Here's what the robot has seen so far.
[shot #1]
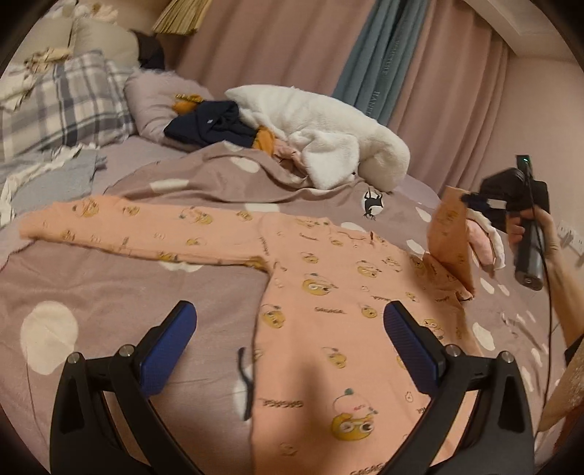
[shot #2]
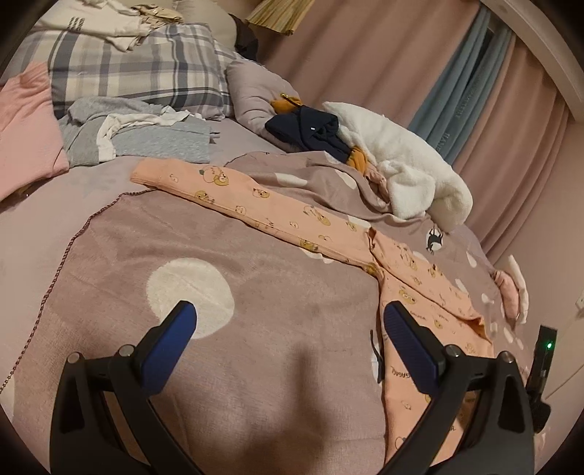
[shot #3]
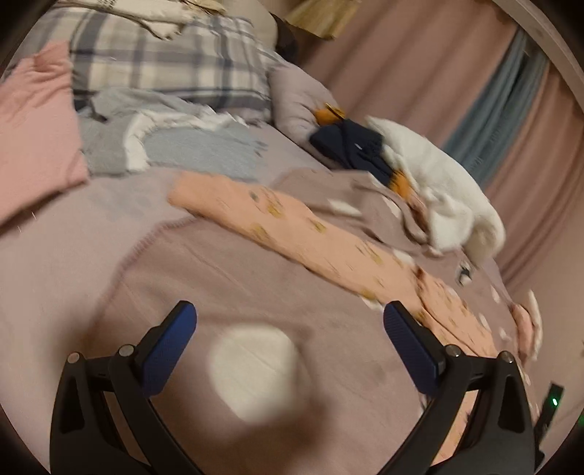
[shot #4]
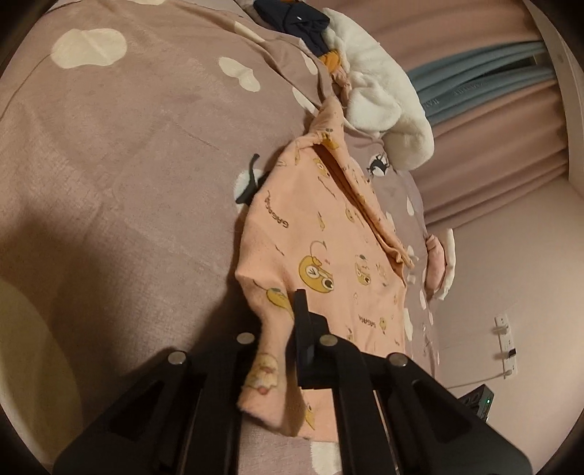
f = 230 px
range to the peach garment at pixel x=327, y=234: 20.0 centimetres.
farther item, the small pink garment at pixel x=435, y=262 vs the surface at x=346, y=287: The small pink garment at pixel x=435, y=262.
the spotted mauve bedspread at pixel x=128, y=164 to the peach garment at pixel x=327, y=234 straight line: 16.5 centimetres.
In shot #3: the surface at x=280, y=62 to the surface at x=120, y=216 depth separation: 40.7 centimetres.
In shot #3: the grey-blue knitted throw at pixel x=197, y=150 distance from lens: 25.8 centimetres.
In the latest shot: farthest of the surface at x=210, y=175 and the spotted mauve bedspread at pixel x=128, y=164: The surface at x=210, y=175.
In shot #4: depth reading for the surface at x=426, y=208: 147.9 centimetres.
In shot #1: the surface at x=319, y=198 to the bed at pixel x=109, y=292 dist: 45.1 centimetres.
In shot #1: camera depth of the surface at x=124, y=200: 24.1 centimetres.
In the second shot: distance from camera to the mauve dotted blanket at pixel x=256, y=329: 14.4 centimetres.
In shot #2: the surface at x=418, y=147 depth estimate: 55.2 centimetres.
